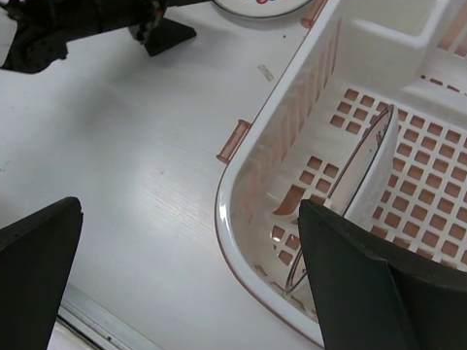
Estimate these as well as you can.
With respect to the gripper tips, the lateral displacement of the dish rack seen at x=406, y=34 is 23.8 cm to the right.
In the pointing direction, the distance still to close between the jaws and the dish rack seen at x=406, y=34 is 30.9 cm.
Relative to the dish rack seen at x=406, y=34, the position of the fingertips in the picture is lower.
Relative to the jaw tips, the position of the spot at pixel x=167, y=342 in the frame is lower.
